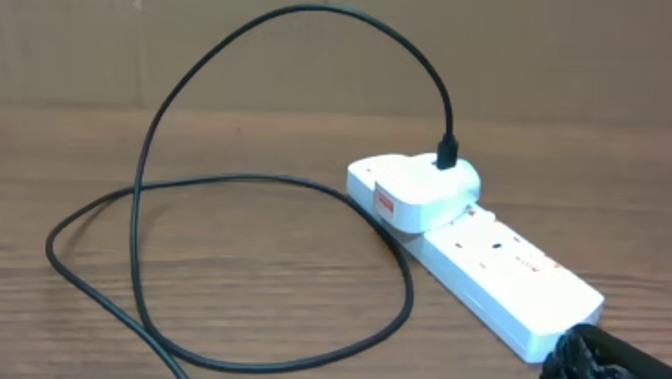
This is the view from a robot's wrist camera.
Farther one, the black plug at column 447, row 153 or the spot at column 99, row 132?

spot at column 99, row 132

Camera distance of the red switch at column 386, row 195? I need it in centimeters. Digits only.

40.4

From the camera, how far is the socket at column 479, row 257? I need it in centimeters. Digits only.

38.6

Report the point-to-point distance between the red switch at column 386, row 195 and the black plug at column 447, row 153. I need it in centimeters. Digits only.

4.9

